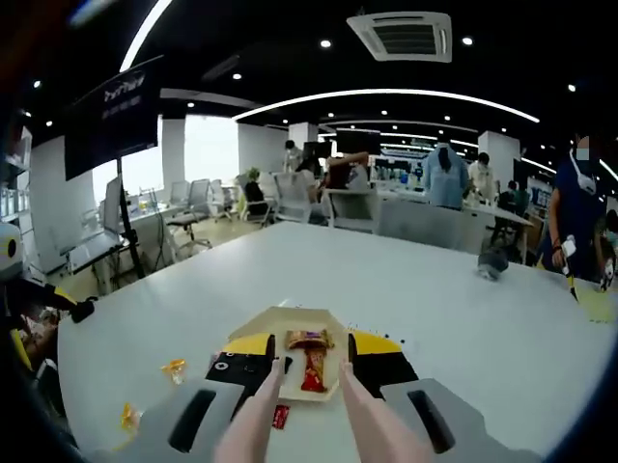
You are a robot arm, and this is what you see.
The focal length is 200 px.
closest to lens, the surface at (449, 120) or the container near (253, 328): The container near (253, 328).
foreground pick, the surface at (324, 306) vs the surface at (392, 147): The surface at (324, 306).
more distant of the surface at (204, 349) / the surface at (250, 109): The surface at (250, 109).
dist the surface at (204, 349) to the container near (253, 328): 10.6cm.
farthest of the surface at (229, 366) and the surface at (182, 342): The surface at (182, 342).
